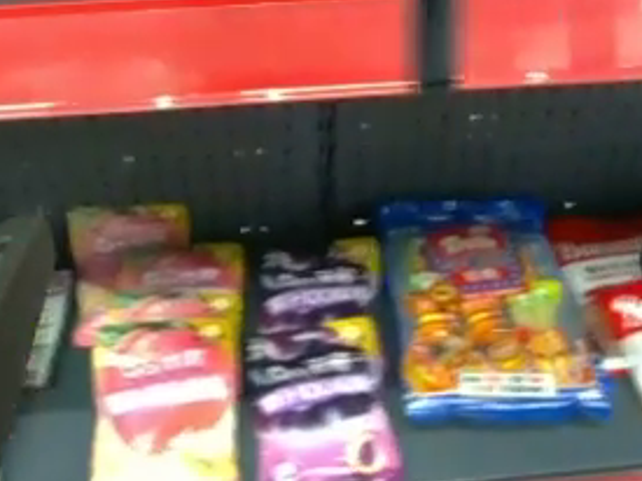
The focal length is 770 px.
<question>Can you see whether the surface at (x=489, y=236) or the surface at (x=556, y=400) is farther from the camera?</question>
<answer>The surface at (x=489, y=236).</answer>
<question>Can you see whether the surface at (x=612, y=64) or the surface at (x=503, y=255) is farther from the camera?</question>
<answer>The surface at (x=503, y=255).</answer>
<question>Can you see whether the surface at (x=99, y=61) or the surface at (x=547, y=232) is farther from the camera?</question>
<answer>The surface at (x=547, y=232).</answer>
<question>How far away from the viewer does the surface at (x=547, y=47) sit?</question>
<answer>Around 29.2 cm.</answer>
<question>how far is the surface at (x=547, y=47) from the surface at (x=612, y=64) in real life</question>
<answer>Around 2.6 cm.</answer>
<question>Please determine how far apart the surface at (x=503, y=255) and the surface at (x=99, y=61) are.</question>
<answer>Around 49.2 cm.</answer>
